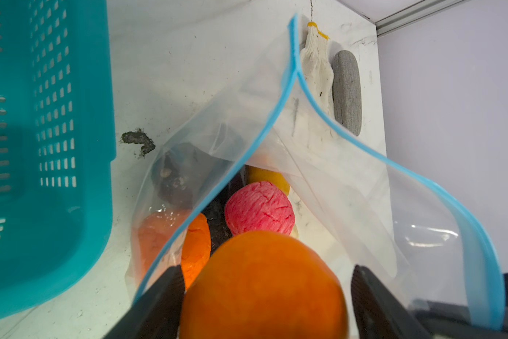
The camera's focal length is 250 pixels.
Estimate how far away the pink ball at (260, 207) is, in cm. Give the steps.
True size ≈ 6.7 cm
Endpoints: (224, 208), (292, 207)
Size in the image = √((292 - 224)² + (208 - 207)²) = 68 px
Distance from the camera = focal length · true size / size in the image = 250 · 6.7 / 68 = 24.6 cm
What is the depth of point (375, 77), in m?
0.624
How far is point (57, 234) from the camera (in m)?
0.147
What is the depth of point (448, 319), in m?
0.082
